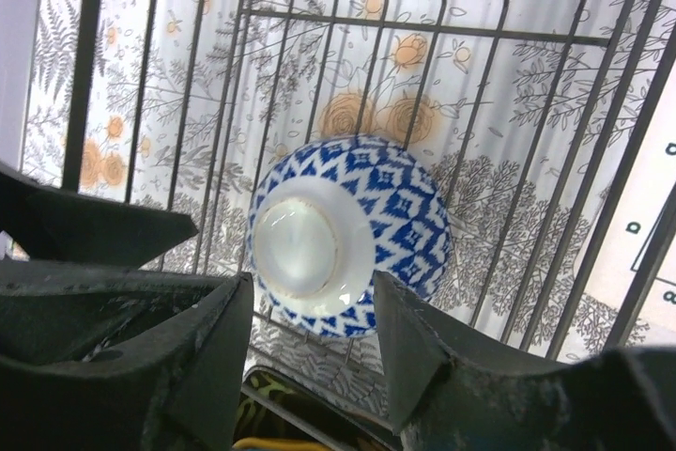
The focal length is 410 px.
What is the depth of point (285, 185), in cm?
19.6
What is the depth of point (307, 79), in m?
0.268
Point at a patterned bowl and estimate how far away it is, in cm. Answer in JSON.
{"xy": [347, 218], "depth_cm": 18.0}
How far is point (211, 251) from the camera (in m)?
0.325
